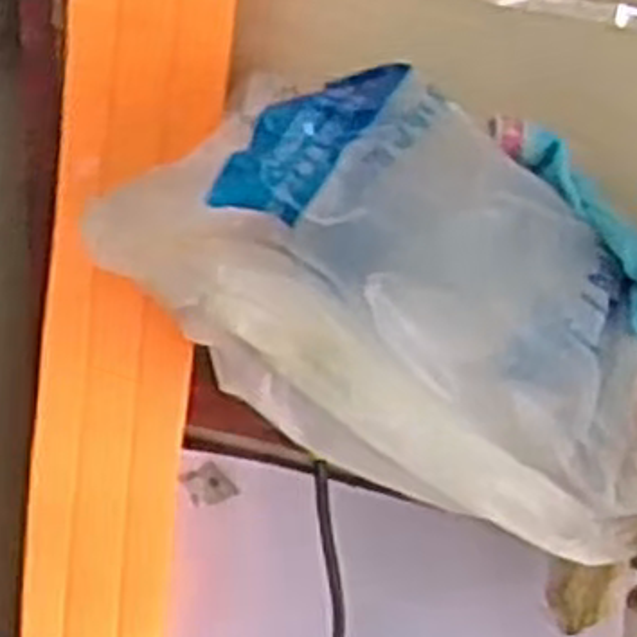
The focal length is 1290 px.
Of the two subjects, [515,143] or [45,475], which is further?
[45,475]

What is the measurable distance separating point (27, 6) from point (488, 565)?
13.70 inches

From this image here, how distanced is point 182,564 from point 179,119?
0.245 m

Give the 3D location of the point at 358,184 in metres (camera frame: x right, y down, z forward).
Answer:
(0.014, -0.048, 0.458)

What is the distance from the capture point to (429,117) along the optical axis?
46.9cm

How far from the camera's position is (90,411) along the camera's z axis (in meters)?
0.607

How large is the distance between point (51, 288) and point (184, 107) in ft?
0.341

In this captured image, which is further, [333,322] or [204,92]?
[204,92]

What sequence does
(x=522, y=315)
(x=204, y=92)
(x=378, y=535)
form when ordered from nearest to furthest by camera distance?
(x=522, y=315) → (x=204, y=92) → (x=378, y=535)

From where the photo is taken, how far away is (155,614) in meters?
0.656

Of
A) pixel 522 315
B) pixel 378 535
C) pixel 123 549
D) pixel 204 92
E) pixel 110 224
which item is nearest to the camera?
pixel 522 315

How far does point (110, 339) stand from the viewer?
0.599 m

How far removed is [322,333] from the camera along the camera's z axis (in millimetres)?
462

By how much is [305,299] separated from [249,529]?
22.8 cm

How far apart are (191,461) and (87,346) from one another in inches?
4.02

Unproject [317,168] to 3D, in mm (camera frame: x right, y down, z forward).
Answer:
(0, -54, 463)

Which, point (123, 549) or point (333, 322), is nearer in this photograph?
point (333, 322)

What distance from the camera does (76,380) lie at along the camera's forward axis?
1.972ft

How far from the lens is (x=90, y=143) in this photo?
572 mm

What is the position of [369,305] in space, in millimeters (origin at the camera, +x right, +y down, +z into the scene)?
(18, -5, 455)

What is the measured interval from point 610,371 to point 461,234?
0.080 meters

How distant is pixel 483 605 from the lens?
66.3 centimetres

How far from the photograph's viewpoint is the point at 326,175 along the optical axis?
1.516ft
